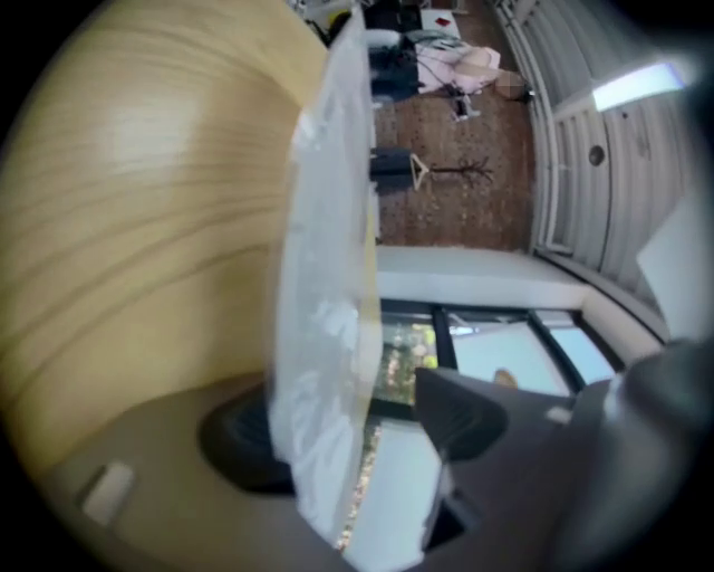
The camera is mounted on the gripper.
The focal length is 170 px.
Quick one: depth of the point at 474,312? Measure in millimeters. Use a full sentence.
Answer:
The point at 474,312 sits 1227 millimeters from the camera.
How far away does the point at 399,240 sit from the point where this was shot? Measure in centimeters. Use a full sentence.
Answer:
The camera is separated from the point at 399,240 by 232.3 centimeters.
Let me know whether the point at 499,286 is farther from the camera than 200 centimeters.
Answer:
no
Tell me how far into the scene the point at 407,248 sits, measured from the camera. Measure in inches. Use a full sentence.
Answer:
The camera is separated from the point at 407,248 by 85.4 inches.
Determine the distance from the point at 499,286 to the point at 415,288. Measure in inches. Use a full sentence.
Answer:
The point at 415,288 lies at a distance from the point at 499,286 of about 27.7 inches.
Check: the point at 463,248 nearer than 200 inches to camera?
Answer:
yes
